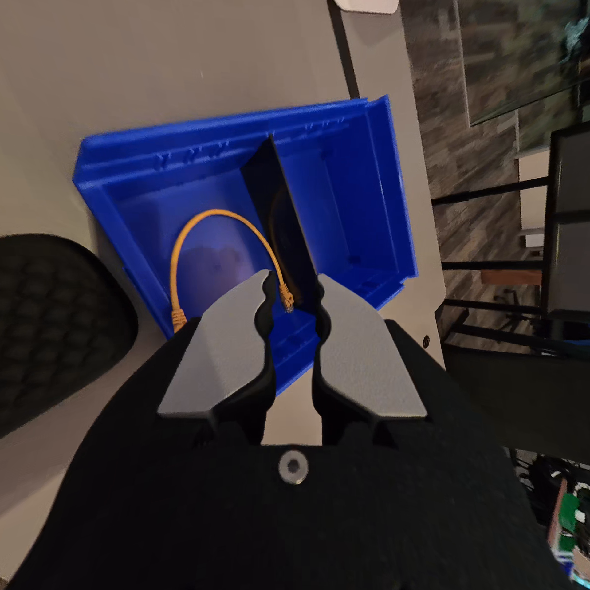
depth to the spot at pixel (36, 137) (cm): 18.8
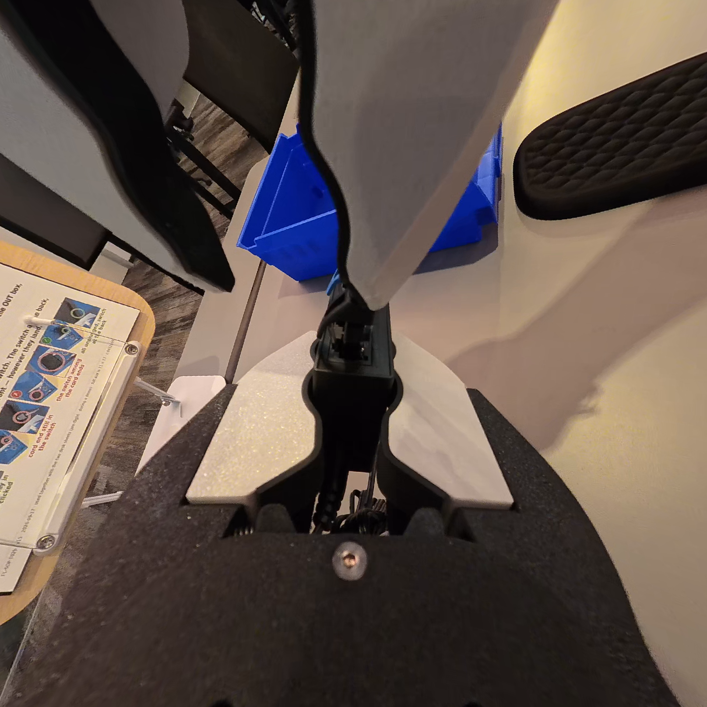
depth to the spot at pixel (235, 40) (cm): 97.9
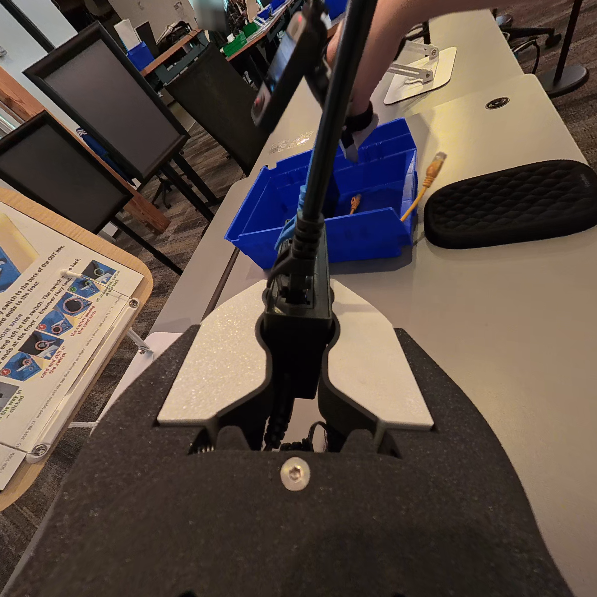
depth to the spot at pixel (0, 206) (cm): 31.3
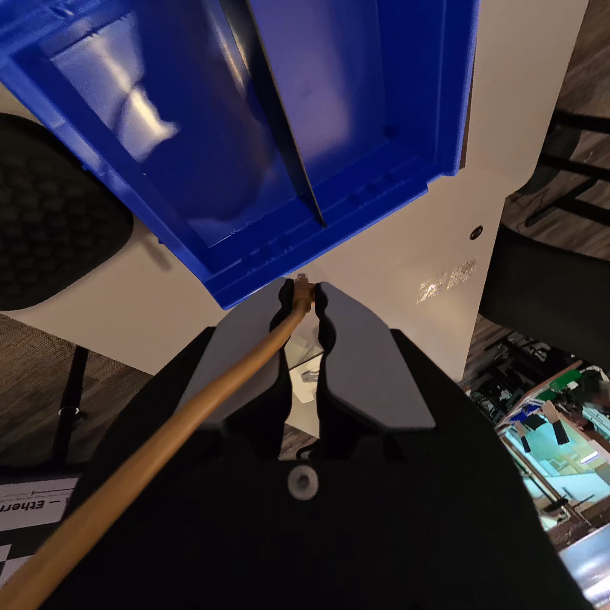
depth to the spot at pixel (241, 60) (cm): 21.8
